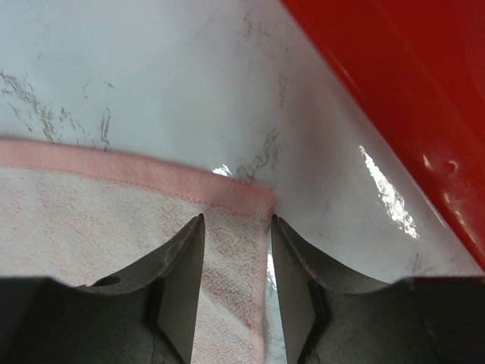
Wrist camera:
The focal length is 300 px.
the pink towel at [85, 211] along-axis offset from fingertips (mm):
24
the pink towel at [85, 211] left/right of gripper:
left
